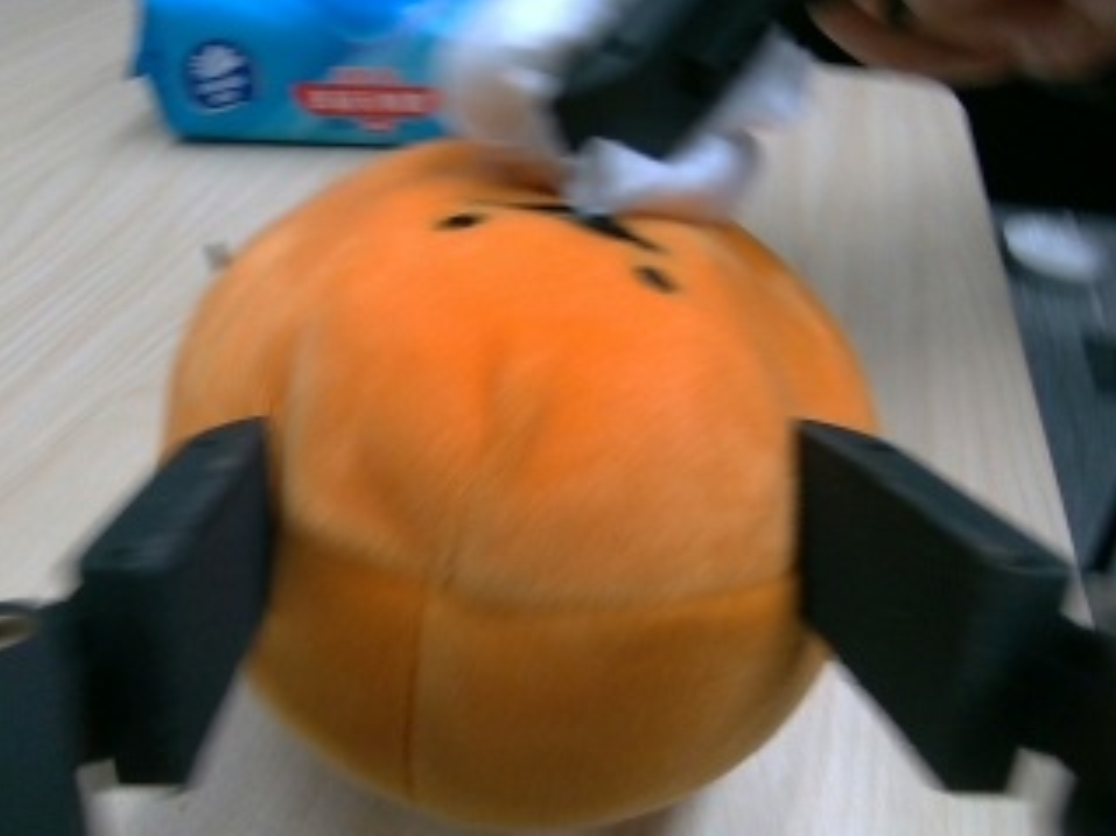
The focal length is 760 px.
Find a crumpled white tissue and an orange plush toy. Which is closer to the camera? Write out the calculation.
Crumpled white tissue: pixel (509, 75), depth ≈ 10.5 cm
Orange plush toy: pixel (526, 487), depth ≈ 7.4 cm
Depths: 7.4 < 10.5
Closer to the camera: orange plush toy
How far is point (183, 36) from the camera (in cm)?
30.4
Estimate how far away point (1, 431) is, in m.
0.213
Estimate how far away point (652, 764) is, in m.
0.081
